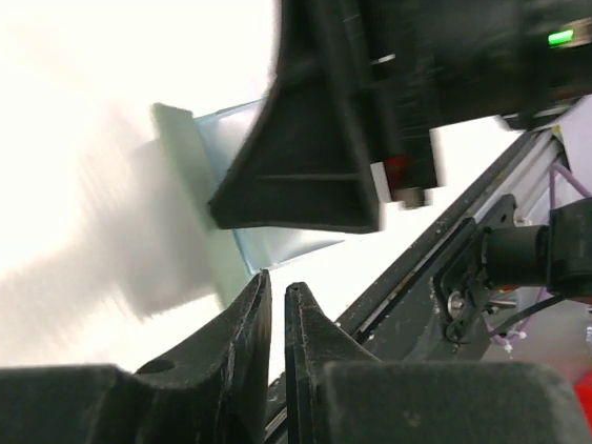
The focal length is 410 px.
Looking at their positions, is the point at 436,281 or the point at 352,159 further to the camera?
the point at 436,281

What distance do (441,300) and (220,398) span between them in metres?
0.359

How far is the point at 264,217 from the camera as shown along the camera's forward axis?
177 millimetres

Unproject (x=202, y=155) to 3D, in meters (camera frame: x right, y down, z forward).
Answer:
(-0.055, -0.039, 0.244)

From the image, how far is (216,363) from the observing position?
7.5 cm

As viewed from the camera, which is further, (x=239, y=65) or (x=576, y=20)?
(x=239, y=65)

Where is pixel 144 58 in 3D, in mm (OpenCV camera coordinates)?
(-83, -89, 227)

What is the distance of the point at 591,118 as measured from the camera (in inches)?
23.08

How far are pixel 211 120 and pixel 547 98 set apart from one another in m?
0.177

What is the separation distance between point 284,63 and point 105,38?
5.39 inches

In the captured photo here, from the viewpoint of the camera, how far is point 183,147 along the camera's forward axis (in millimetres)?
237

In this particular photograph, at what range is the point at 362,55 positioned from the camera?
4.65 inches

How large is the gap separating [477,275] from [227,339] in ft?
1.274

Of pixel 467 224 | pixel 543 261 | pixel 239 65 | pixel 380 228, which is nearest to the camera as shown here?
pixel 380 228

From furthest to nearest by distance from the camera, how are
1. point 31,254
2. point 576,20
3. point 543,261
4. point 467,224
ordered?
point 467,224 > point 543,261 > point 31,254 > point 576,20

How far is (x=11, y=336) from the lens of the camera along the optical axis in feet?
0.577

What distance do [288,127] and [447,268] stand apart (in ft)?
0.964

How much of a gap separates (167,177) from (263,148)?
9.2 centimetres

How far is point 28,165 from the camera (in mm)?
187

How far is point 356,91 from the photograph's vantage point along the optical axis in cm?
12.5

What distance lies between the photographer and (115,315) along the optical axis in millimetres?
204

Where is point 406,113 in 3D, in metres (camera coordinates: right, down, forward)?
(0.034, -0.033, 0.126)

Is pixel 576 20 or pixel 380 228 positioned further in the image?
pixel 380 228
